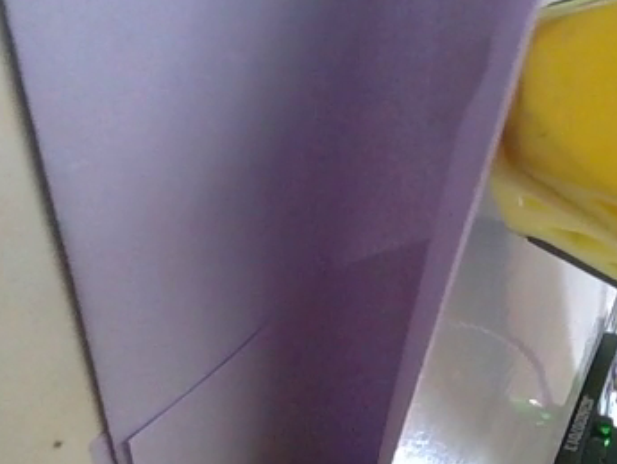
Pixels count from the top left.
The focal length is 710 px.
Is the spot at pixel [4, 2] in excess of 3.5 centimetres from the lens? Yes
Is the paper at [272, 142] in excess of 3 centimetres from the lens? Yes
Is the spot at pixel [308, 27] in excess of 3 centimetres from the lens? Yes
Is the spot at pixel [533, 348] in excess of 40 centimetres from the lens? No
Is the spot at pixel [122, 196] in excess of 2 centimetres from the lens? Yes
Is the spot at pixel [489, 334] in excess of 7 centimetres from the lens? Yes
